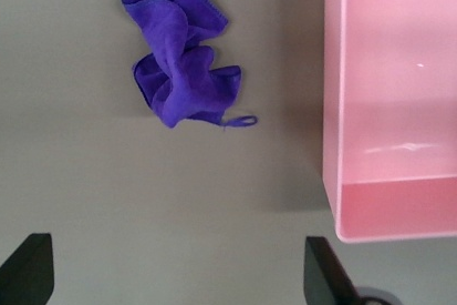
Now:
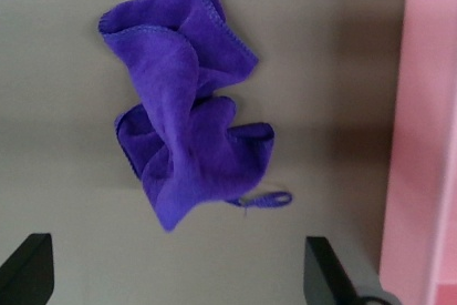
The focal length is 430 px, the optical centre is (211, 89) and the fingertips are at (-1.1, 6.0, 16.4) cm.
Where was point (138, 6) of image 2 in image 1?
out of view
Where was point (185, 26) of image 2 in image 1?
out of view
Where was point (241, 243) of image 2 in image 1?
[223, 154]
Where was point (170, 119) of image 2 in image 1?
[170, 52]
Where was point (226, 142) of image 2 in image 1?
[208, 76]
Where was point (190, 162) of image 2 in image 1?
[184, 80]
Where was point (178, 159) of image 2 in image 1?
[176, 77]
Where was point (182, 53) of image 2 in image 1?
[176, 14]
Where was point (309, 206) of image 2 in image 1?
[270, 127]
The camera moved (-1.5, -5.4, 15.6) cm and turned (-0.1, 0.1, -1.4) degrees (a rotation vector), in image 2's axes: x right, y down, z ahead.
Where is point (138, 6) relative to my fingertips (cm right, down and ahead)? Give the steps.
In image 1: out of view, so can't triangulate
Depth ≈ 30.5 cm
Right of the camera = (x − centre x) × depth ÷ focal length = (138 − 211) × 30.5 ÷ 430 = -5.2 cm
Down from the camera = (y − centre y) × depth ÷ focal length = (6 − 89) × 30.5 ÷ 430 = -5.9 cm
From the fingertips = (right, down, depth) − fingertips = (-5.2, -5.9, 30.5) − (-1.1, 6.0, 16.4) = (-4.1, -11.9, 14.1) cm
If I closed now, would that point be between the fingertips? no
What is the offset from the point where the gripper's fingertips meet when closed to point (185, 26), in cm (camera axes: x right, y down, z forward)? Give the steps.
In image 1: out of view, so can't triangulate
Depth ≈ 29.5 cm
Right of the camera = (x − centre x) × depth ÷ focal length = (185 − 211) × 29.5 ÷ 430 = -1.8 cm
Down from the camera = (y − centre y) × depth ÷ focal length = (26 − 89) × 29.5 ÷ 430 = -4.3 cm
From the fingertips = (right, down, depth) − fingertips = (-1.8, -4.3, 29.5) − (-1.1, 6.0, 16.4) = (-0.7, -10.3, 13.1) cm
If I closed now, would that point be between the fingertips? no
